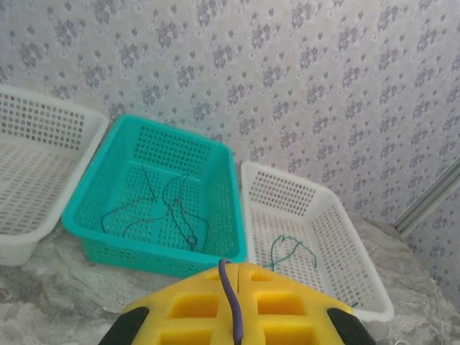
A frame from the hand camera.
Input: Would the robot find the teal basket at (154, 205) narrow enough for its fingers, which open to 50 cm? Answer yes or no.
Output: Yes.
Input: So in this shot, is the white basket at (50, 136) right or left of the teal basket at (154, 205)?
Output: Left.
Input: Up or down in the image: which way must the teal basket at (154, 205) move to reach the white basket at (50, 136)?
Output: Up.
